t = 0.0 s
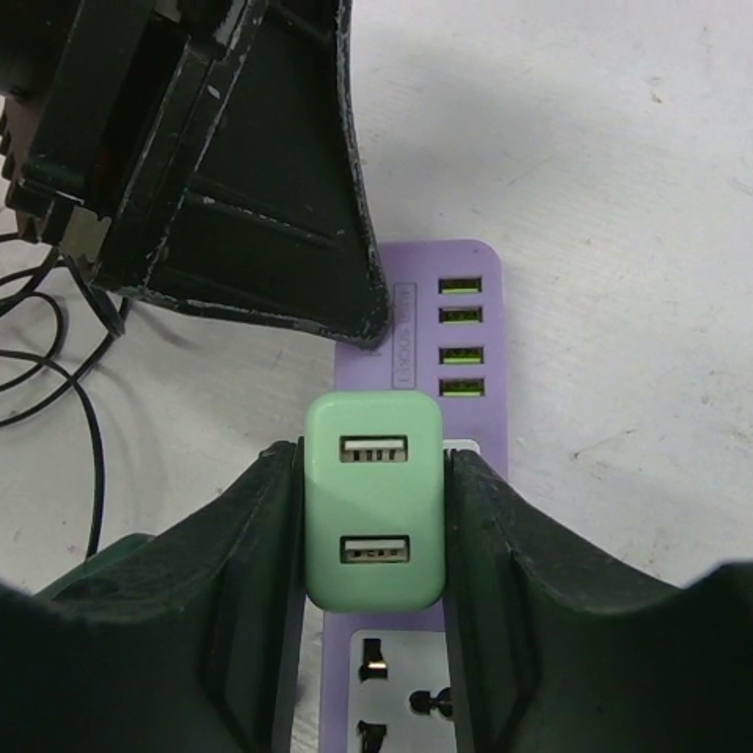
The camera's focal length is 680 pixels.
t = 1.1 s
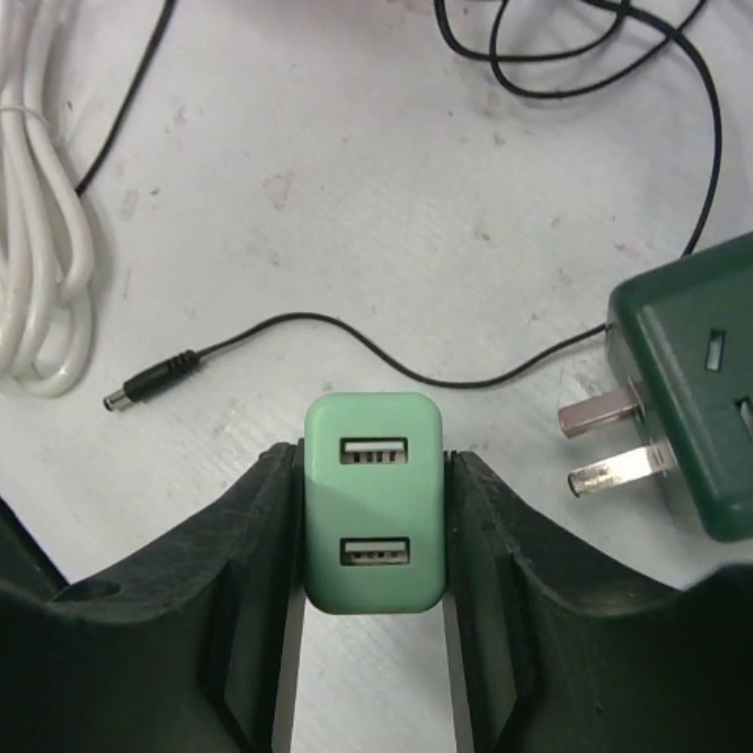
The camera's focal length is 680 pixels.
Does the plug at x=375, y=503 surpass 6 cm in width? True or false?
false
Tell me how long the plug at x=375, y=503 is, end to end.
approx. 3.9 cm
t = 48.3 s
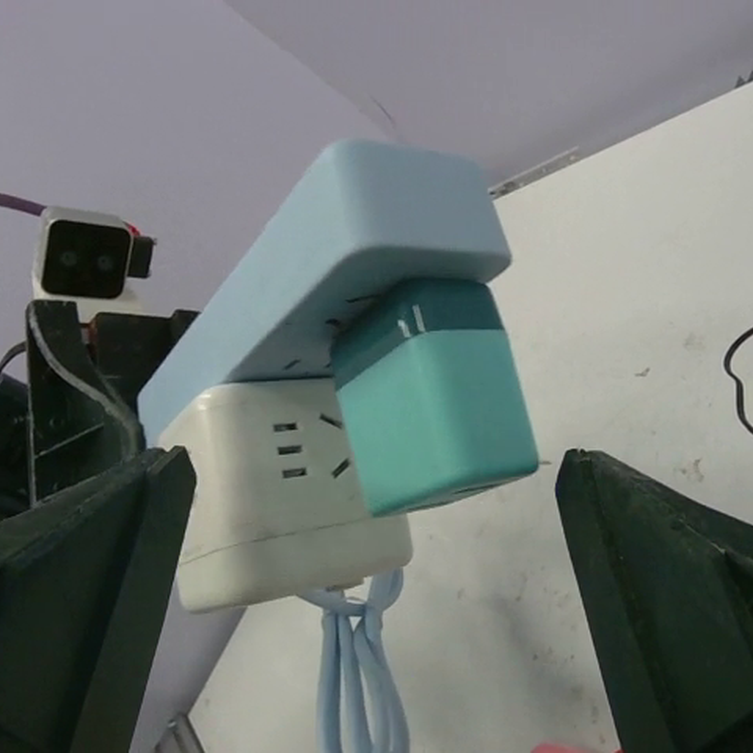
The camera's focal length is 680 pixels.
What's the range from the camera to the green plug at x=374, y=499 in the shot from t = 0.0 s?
approx. 12.1 cm
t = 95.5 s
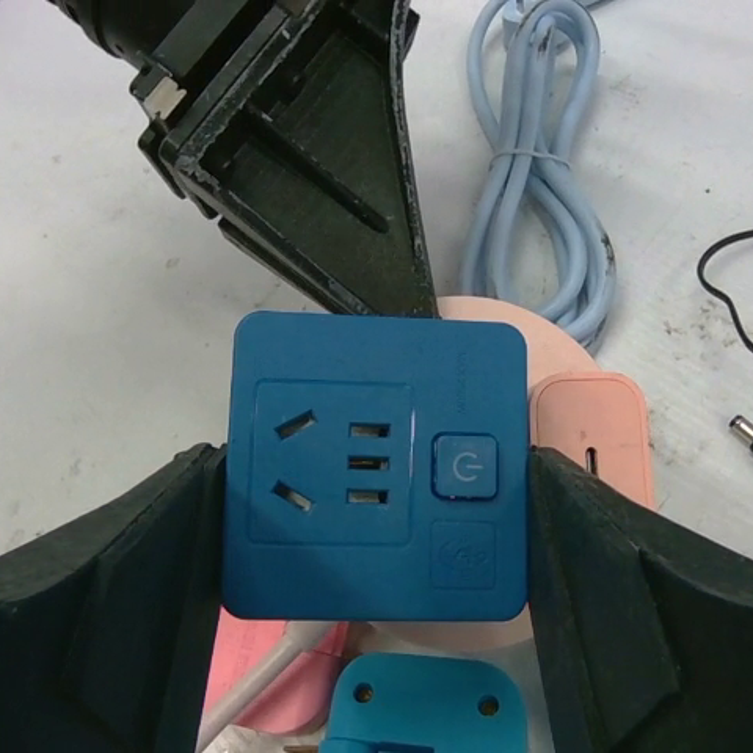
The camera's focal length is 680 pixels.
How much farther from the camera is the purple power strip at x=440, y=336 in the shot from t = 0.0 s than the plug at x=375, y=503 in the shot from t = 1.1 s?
7.4 cm
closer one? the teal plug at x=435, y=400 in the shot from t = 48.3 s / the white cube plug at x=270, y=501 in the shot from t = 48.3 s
the teal plug
